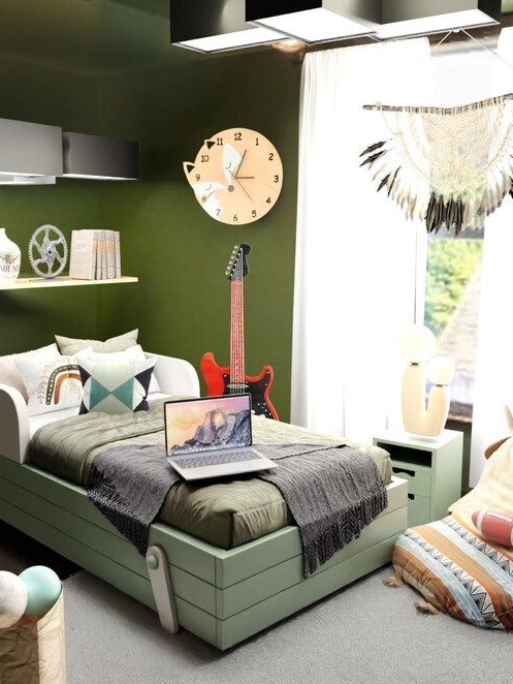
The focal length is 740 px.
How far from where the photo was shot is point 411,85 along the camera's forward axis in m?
3.65

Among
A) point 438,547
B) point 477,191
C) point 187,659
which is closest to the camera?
point 187,659

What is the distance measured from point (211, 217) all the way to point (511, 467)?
7.43 feet

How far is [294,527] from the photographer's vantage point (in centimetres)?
272

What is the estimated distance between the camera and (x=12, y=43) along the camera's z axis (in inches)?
155

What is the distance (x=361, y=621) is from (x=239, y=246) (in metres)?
2.07

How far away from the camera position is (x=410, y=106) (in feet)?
11.4

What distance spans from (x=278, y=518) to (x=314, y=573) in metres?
0.30

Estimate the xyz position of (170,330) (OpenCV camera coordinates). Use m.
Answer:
(-0.55, -0.08, 4.73)

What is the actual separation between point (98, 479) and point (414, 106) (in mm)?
2225

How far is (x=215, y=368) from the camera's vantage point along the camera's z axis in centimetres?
402

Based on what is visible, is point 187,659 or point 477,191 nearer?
point 187,659

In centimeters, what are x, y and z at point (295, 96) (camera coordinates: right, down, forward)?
(21, -134, 405)

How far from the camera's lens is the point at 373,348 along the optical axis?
392cm

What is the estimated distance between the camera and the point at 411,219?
12.2 ft

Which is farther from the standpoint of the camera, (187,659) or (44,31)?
(44,31)

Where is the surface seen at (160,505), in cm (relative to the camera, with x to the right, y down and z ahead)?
(-35, 60, 270)

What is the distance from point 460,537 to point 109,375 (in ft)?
5.84

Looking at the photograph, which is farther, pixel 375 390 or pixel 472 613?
pixel 375 390

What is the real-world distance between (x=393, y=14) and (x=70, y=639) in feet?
8.57

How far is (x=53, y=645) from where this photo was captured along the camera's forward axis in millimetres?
2007

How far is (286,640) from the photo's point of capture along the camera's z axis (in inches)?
104

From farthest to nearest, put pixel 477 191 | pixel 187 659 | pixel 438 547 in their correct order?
1. pixel 477 191
2. pixel 438 547
3. pixel 187 659
